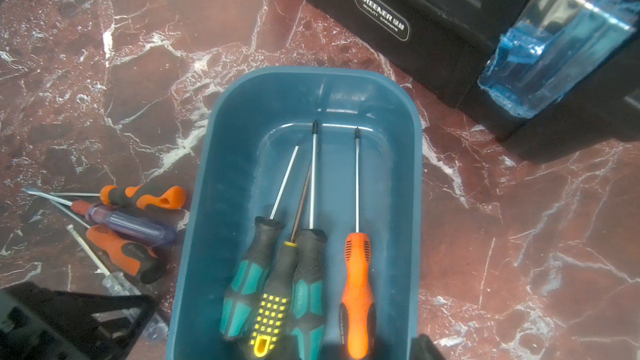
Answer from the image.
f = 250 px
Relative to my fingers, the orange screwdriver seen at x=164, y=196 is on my left.
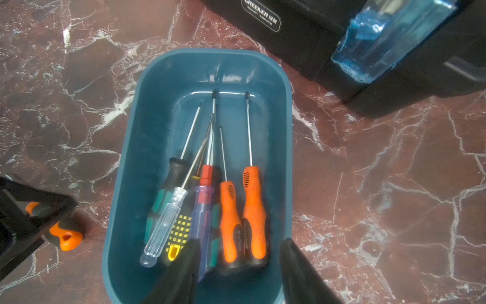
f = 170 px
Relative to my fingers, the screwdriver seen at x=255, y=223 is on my right.
